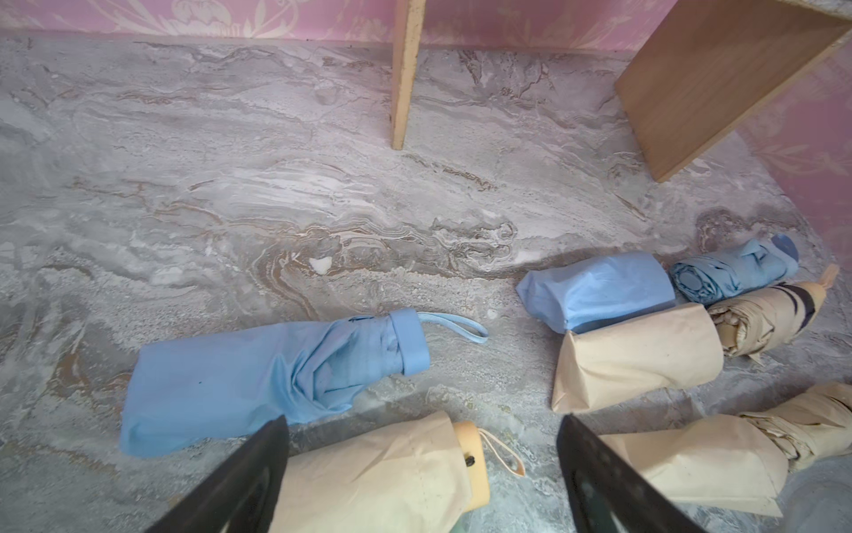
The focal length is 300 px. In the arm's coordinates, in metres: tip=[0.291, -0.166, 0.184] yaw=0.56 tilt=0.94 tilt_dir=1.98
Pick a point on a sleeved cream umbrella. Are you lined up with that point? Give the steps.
Sleeved cream umbrella: at (378, 475)
Where the gripper would land if lowered straight down: (380, 424)
Error right in the image ≈ -0.003 m
Error up in the image ≈ -0.028 m
Image right, in the arm's axes = (cos(yaw), sin(yaw)) = (cos(0.56), sin(0.56)) = (0.847, 0.531)
Image up, in the arm's axes = (-sin(yaw), cos(yaw)) = (-0.531, 0.847)
Move = error right × image right + error up × image up = -0.003 × (0.847, 0.531) + (-0.028) × (-0.531, 0.847) = (0.012, -0.025) m
Goal = tip + move = (0.291, -0.166) + (0.012, -0.025) = (0.303, -0.191) m
Distance to move = √(0.012² + (-0.025)²) = 0.028 m
Lined up (within 0.02 m)? 0.028 ≥ 0.02, so no
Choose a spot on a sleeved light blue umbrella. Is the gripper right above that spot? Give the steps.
Sleeved light blue umbrella: at (257, 378)
Where the gripper would land if lowered straight down: (380, 424)
Error right in the image ≈ -0.088 m
Error up in the image ≈ 0.026 m
Image right, in the arm's axes = (cos(yaw), sin(yaw)) = (cos(0.56), sin(0.56)) = (0.847, 0.531)
Image up, in the arm's axes = (-sin(yaw), cos(yaw)) = (-0.531, 0.847)
Move = error right × image right + error up × image up = -0.088 × (0.847, 0.531) + 0.026 × (-0.531, 0.847) = (-0.088, -0.025) m
Goal = tip + move = (0.291, -0.166) + (-0.088, -0.025) = (0.203, -0.191) m
Distance to move = √((-0.088)² + (-0.025)²) = 0.091 m
Lined up (within 0.02 m)? 0.091 ≥ 0.02, so no
